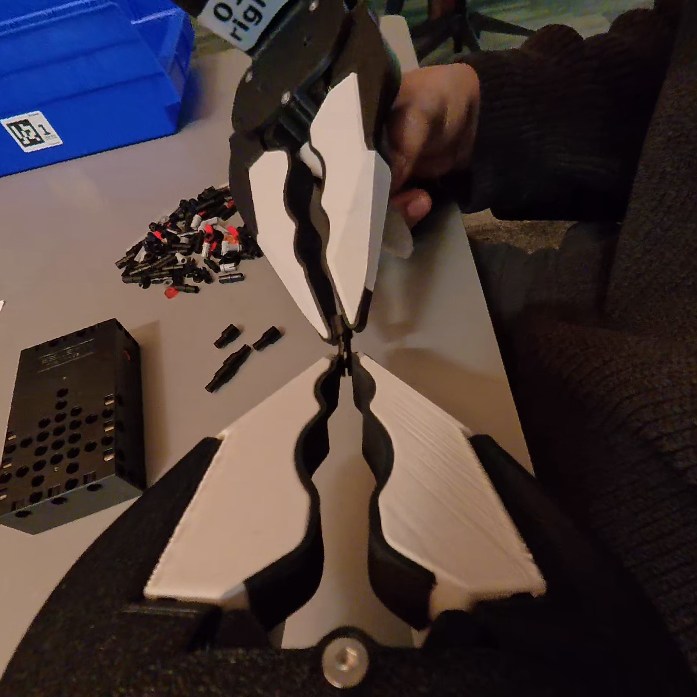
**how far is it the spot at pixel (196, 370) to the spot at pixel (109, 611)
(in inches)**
Roughly 7.6 in.

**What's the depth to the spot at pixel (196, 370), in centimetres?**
It's 23.9 cm away.

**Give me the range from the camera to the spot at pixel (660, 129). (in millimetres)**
The camera is 198 mm from the spot at pixel (660, 129).

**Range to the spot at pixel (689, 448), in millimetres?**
Around 133 mm.

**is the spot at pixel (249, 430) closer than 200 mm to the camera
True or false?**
True.

